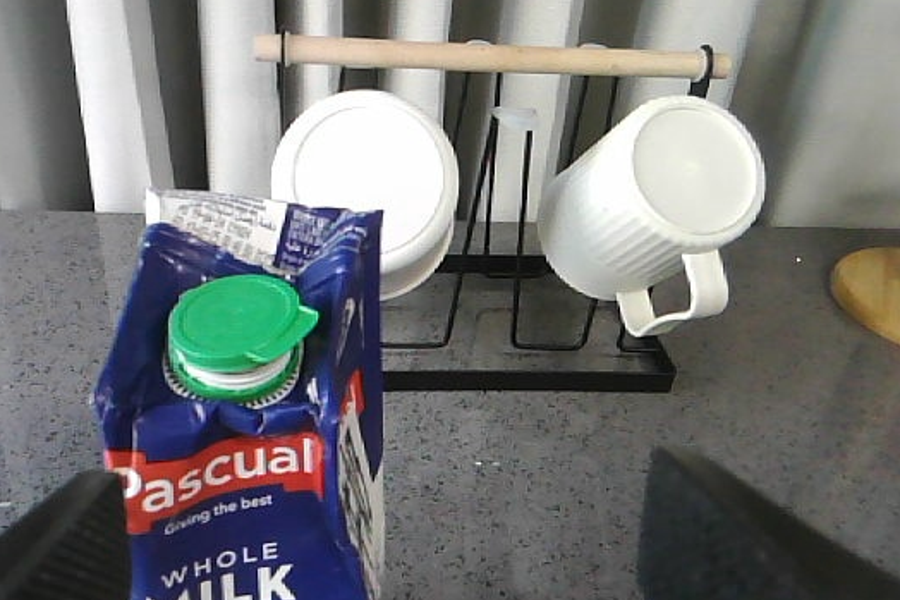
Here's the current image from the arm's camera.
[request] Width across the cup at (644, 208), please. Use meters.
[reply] 0.11
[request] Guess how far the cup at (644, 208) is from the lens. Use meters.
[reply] 0.38
